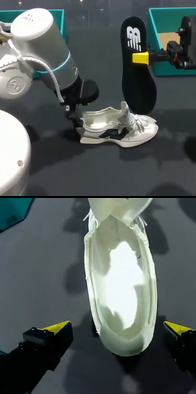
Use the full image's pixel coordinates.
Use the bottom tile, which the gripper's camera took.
Input: Tell me if point [188, 284] is nearer to the camera than 400 millimeters. Yes or no?
Output: Yes
Input: Given 400 millimeters, is point [153, 362] nearer the camera than that? Yes or no?
Output: Yes
Input: I'd like the distance from the camera to point [29, 275]. Answer in millimeters. No need to be exact.
Output: 262 millimeters
Input: Which lies at a shorter distance from the camera: point [27, 262] or point [173, 364]?
Output: Point [173, 364]
